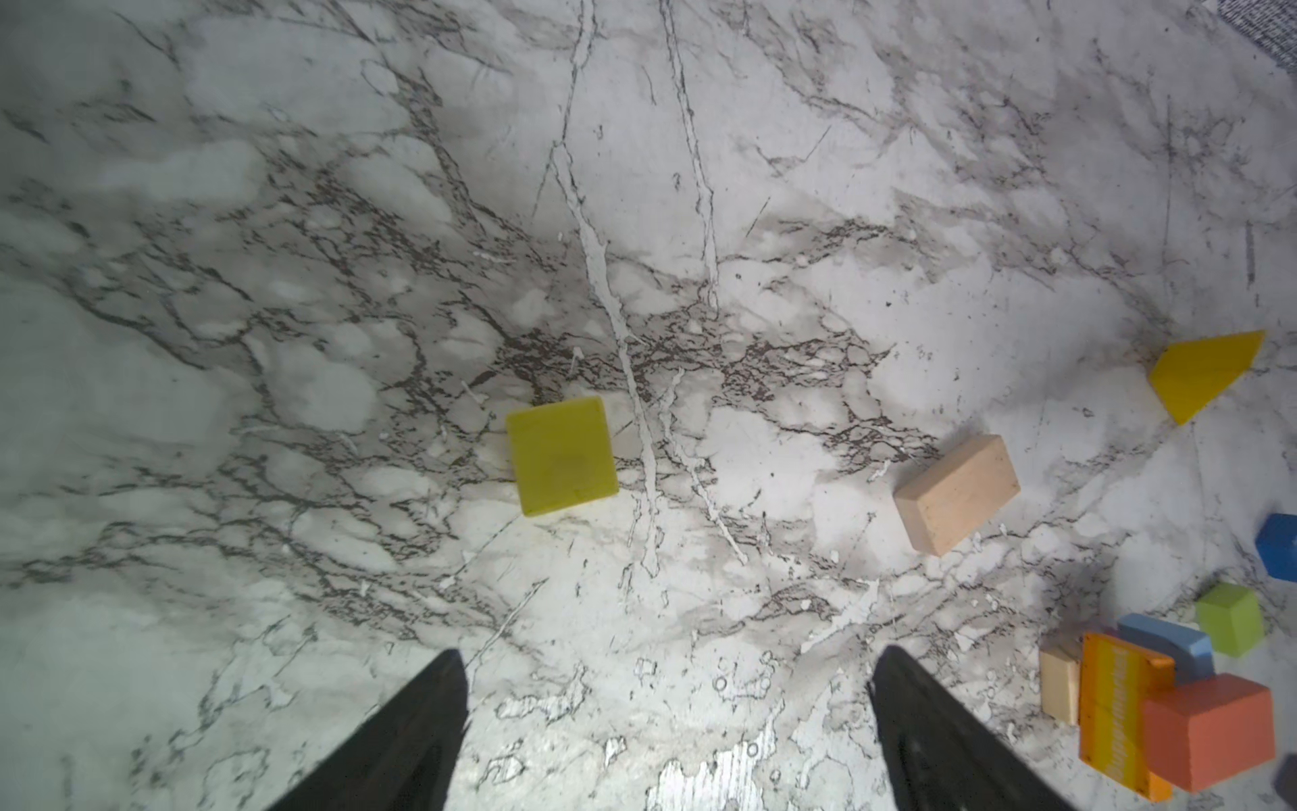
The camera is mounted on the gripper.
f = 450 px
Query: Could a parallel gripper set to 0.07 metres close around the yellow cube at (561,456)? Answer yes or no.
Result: Yes
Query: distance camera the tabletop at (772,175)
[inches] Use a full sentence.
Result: Along the camera's viewing axis, the tabletop at (772,175) is 7.9 inches out.
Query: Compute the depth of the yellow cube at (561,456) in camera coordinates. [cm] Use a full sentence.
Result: From the lens, the yellow cube at (561,456) is about 13.9 centimetres away.
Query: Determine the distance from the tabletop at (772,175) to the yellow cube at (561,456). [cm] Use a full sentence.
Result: In the real scene, the tabletop at (772,175) and the yellow cube at (561,456) are separated by 14.9 centimetres, point to point.
